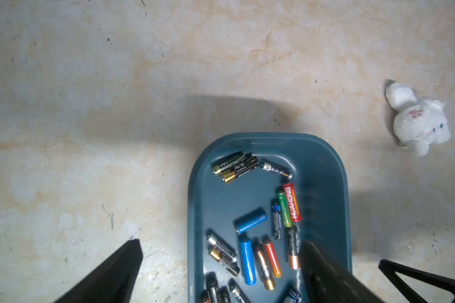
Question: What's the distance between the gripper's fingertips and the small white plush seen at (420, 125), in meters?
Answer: 0.332

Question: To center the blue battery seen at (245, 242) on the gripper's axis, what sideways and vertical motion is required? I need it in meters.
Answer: 0.023 to the right / 0.097 down

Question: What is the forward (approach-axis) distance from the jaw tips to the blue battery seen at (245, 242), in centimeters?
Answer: 7.5

